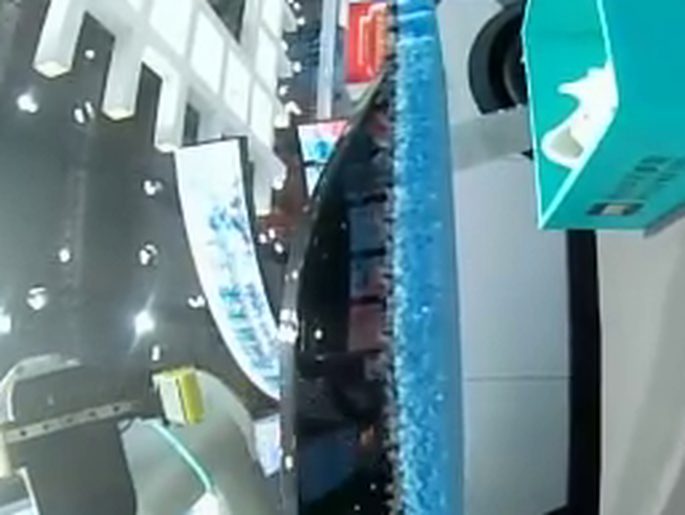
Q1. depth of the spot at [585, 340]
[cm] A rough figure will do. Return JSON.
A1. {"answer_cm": 246}

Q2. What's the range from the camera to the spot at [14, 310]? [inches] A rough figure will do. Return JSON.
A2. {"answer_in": 206}

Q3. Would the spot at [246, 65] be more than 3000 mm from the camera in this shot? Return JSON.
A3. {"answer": true}

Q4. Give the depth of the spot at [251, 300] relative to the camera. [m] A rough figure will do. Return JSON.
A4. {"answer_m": 6.59}

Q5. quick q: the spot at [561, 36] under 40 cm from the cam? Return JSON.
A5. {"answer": false}

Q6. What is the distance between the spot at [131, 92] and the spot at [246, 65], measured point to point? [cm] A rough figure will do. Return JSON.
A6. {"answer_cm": 180}

